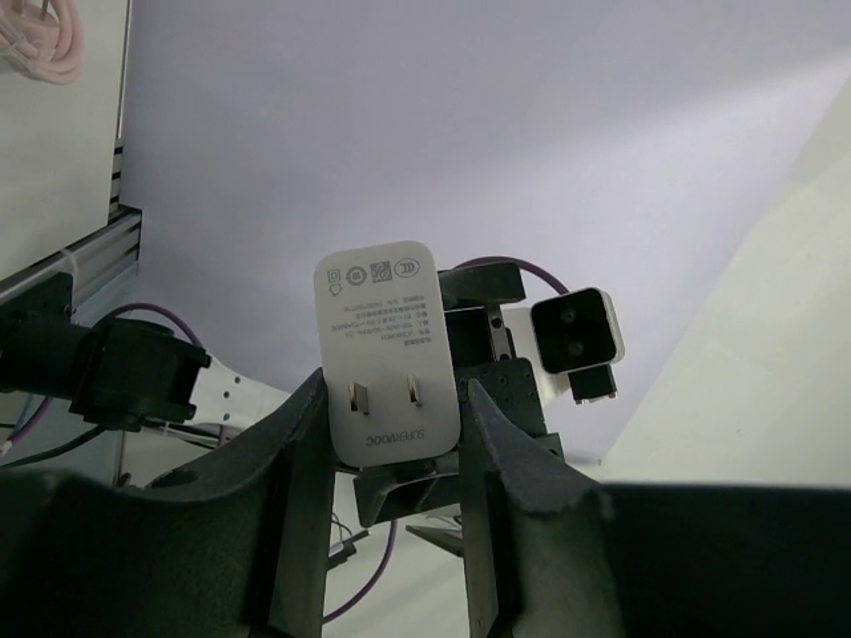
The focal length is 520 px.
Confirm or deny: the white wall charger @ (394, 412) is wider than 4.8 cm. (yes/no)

no

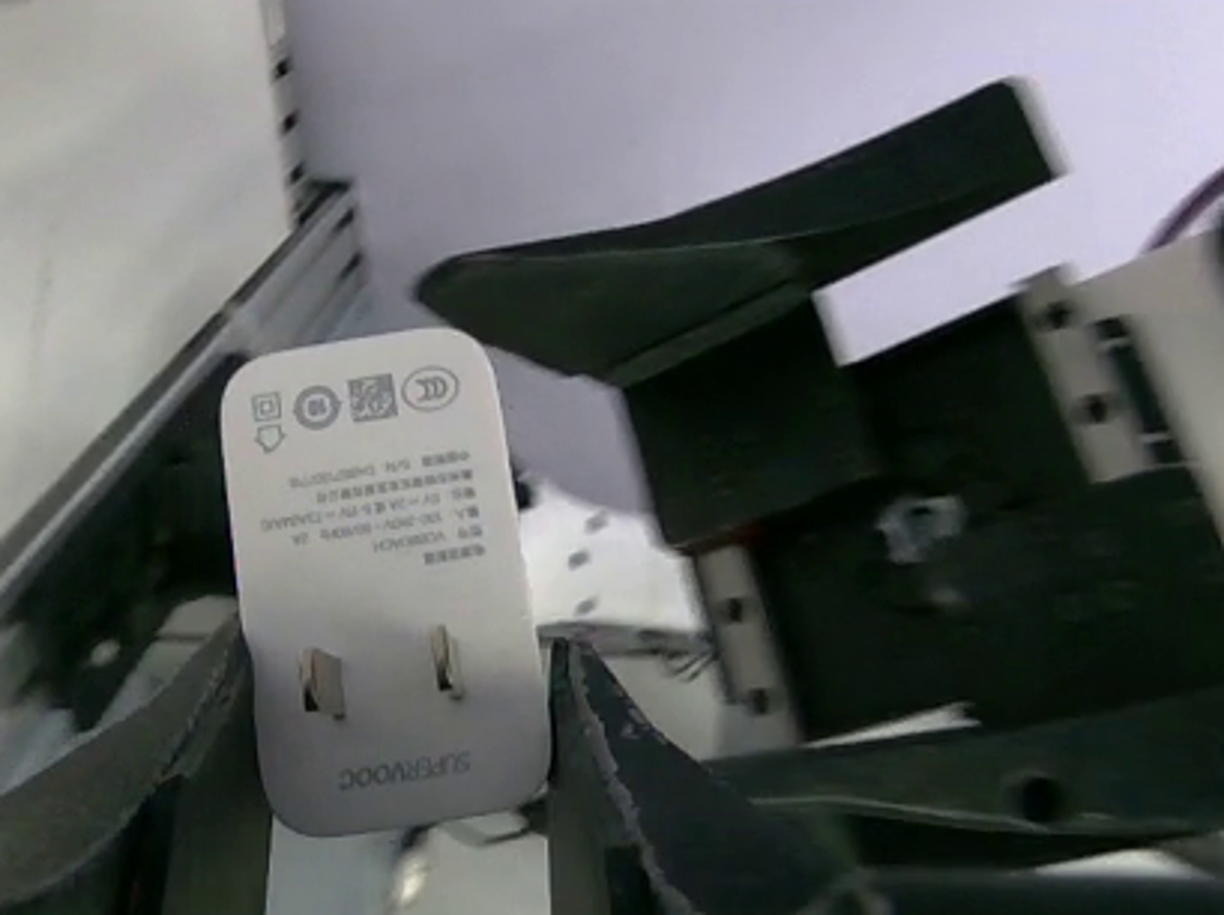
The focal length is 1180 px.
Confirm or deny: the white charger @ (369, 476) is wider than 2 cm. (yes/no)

yes

